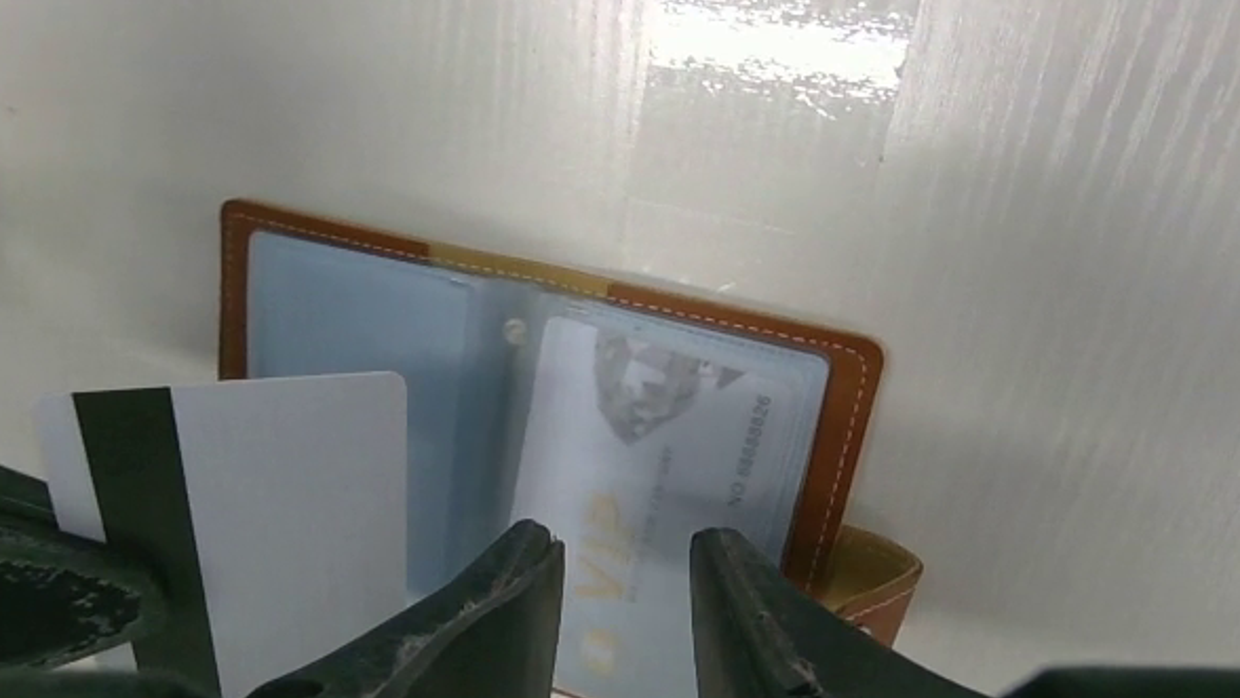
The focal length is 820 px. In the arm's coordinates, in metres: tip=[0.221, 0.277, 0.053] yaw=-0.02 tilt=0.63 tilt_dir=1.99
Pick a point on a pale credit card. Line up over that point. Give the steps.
Pale credit card: at (659, 443)
Going straight down, the gripper lands at: (683, 474)
Gap right in the image ≈ -0.006 m
Gap up in the image ≈ 0.006 m
Image right, in the arm's axes = (cos(yaw), sin(yaw)) = (cos(-0.02), sin(-0.02)) = (1.000, -0.020)
Image up, in the arm's axes = (-sin(yaw), cos(yaw)) = (0.020, 1.000)
Move = gap right · image right + gap up · image up = -0.006 · (1.000, -0.020) + 0.006 · (0.020, 1.000) = (-0.006, 0.006) m
New position = tip + move = (0.221, 0.277) + (-0.006, 0.006) = (0.215, 0.283) m
Distance to move = √((-0.006)² + 0.006²) = 0.008 m
Lined up already (within 0.02 m)? 0.008 < 0.02, so yes
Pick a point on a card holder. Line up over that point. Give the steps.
Card holder: at (627, 416)
Going straight down, the gripper lands at: (683, 474)
Gap right in the image ≈ -0.013 m
Gap up in the image ≈ 0.012 m
Image right, in the arm's axes = (cos(yaw), sin(yaw)) = (cos(-0.02), sin(-0.02)) = (1.000, -0.020)
Image up, in the arm's axes = (-sin(yaw), cos(yaw)) = (0.020, 1.000)
Move = gap right · image right + gap up · image up = -0.013 · (1.000, -0.020) + 0.012 · (0.020, 1.000) = (-0.013, 0.012) m
New position = tip + move = (0.221, 0.277) + (-0.013, 0.012) = (0.208, 0.289) m
Distance to move = √((-0.013)² + 0.012²) = 0.018 m
Lined up already (within 0.02 m)? 0.018 < 0.02, so yes
